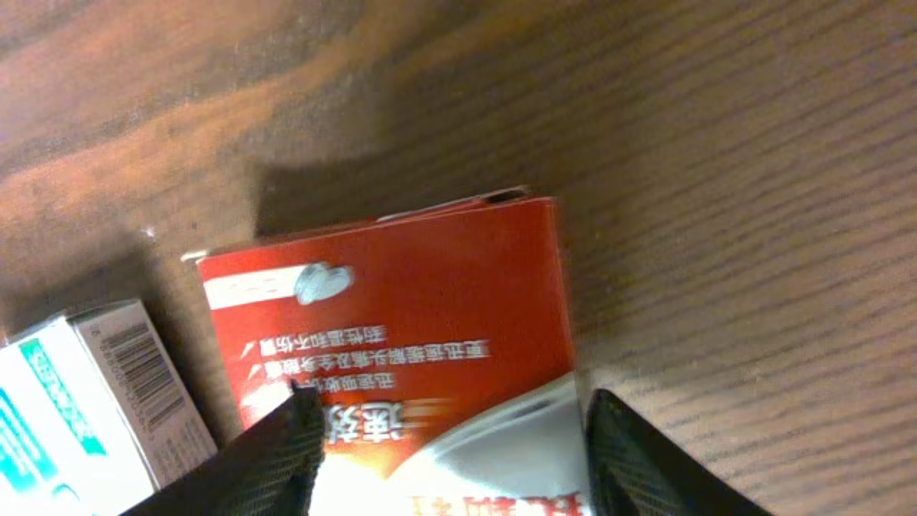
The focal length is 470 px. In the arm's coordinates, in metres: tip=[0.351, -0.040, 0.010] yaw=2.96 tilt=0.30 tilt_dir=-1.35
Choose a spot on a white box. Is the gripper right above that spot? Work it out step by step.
White box: at (103, 430)
Going straight down, the gripper lands at: (453, 426)
Offset right in the picture ≈ -0.081 m
Offset up in the picture ≈ -0.008 m
Picture right, in the arm's axes = (cos(yaw), sin(yaw)) = (cos(2.96), sin(2.96)) = (-0.984, 0.181)
Picture up, in the arm's axes = (-sin(yaw), cos(yaw)) = (-0.181, -0.984)
Move = offset right × picture right + offset up × picture up = -0.081 × (-0.984, 0.181) + (-0.008) × (-0.181, -0.984) = (0.081, -0.007) m
New position = tip + move = (0.351, -0.040) + (0.081, -0.007) = (0.432, -0.047) m
Length of the move = √(0.081² + (-0.007)²) = 0.081 m
Lined up (within 0.02 m)? 0.081 ≥ 0.02, so no
